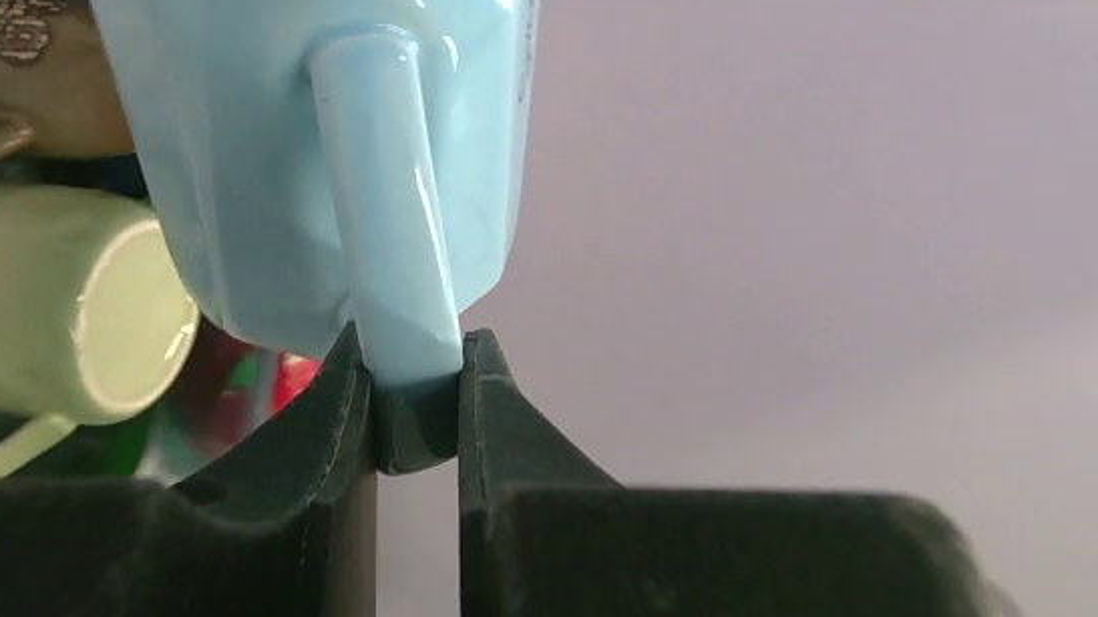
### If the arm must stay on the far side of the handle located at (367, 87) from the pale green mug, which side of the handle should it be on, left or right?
Right

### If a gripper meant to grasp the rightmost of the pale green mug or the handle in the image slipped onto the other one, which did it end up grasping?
The pale green mug

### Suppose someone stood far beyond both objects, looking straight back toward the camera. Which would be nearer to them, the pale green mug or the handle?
The pale green mug

